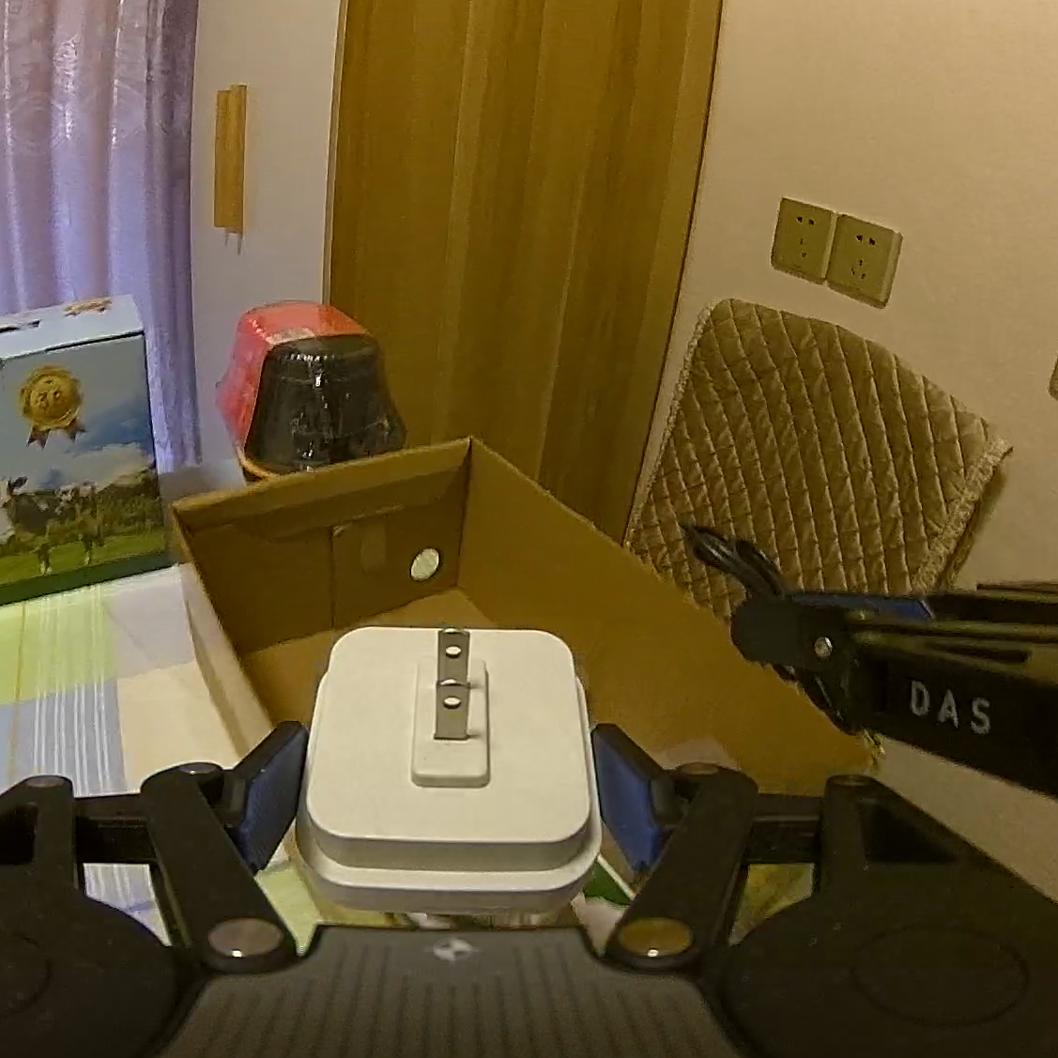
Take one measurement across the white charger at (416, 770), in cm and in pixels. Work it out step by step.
Actual size ~ 5.5 cm
Edge pixels: (305, 768), (593, 774)
Size in pixels = sqrt((593 - 305)**2 + (774 - 768)**2) = 288 px
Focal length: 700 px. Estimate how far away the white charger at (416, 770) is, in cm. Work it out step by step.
Depth = focal length * actual size / size in pixels = 700 * 5.5 / 288 = 13.4 cm
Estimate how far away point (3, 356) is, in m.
0.386
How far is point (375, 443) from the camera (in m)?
0.512
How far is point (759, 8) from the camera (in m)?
0.605
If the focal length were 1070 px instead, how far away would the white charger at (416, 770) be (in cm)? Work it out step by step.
Depth = focal length * actual size / size in pixels = 1070 * 5.5 / 288 = 20.4 cm
